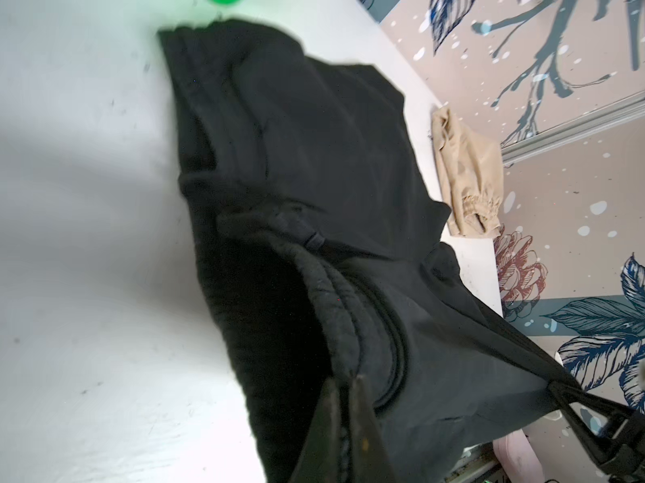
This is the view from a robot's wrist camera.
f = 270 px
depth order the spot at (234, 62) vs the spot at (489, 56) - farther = The spot at (489, 56)
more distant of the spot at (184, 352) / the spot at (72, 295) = The spot at (184, 352)
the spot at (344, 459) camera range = 6cm
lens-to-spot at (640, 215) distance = 56cm
